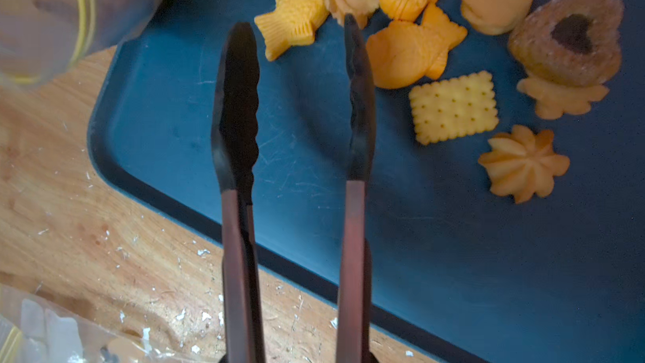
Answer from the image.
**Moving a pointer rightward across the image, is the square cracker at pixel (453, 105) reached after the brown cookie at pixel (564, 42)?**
no

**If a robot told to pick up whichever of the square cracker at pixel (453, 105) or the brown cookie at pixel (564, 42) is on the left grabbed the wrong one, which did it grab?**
the brown cookie

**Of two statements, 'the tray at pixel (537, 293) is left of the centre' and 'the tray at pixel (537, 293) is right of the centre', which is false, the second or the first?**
the first

